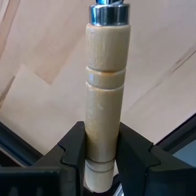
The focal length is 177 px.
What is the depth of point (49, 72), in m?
0.21
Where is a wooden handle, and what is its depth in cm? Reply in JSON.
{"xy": [106, 87], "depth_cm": 7.3}
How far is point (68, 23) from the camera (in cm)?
18.0
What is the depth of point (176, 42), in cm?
15.8
